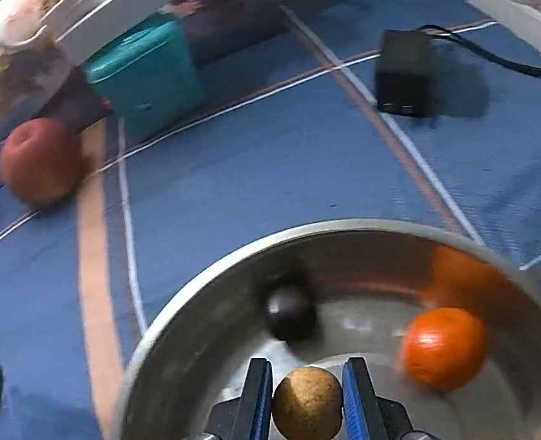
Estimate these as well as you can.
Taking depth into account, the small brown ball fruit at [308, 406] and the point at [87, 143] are 33.2 centimeters apart.
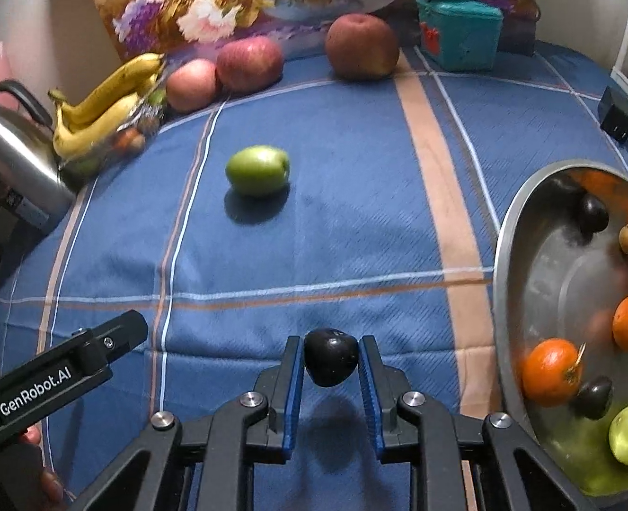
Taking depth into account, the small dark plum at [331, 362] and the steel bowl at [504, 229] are 11.1 centimeters apart.
